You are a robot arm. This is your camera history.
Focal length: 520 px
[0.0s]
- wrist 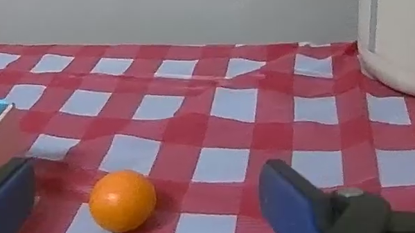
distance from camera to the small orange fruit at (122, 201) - 24.2 centimeters.
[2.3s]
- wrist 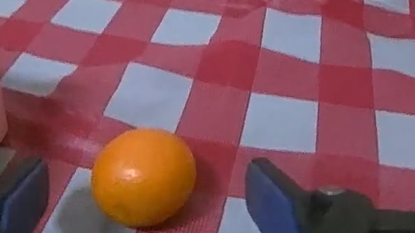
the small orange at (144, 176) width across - 3.1 centimeters.
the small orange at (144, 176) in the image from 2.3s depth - 15.1 centimeters.
